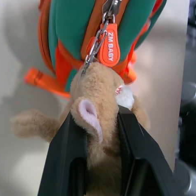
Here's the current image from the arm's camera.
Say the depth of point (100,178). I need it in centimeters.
approximately 6.8 cm
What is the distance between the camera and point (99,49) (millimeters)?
approximately 104 mm
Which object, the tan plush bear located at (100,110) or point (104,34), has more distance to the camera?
point (104,34)
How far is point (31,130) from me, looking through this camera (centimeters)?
approximately 8.9 cm
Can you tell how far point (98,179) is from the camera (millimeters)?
approximately 68 mm
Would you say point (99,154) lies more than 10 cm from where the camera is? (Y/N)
N
